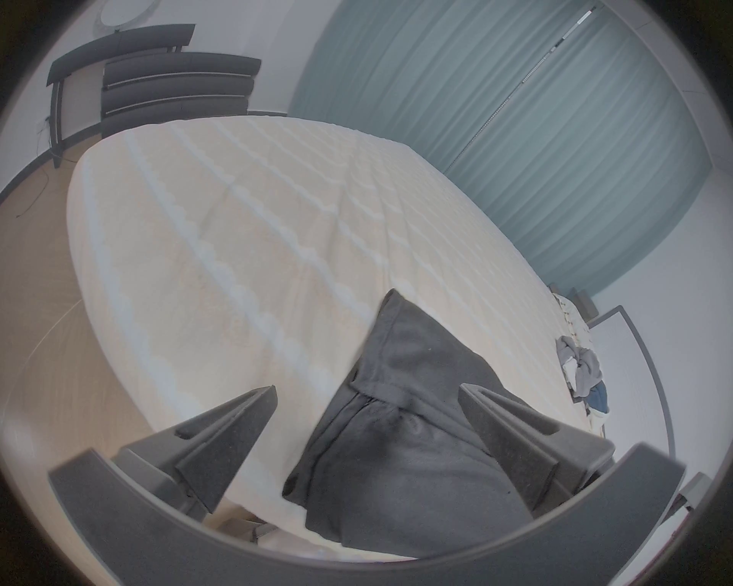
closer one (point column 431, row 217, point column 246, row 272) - point column 246, row 272
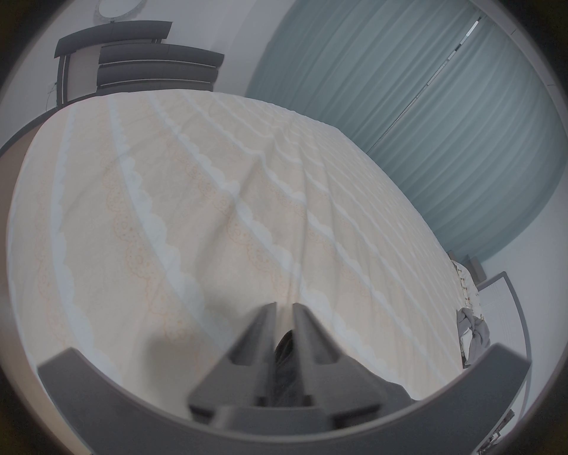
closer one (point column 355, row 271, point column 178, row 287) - point column 178, row 287
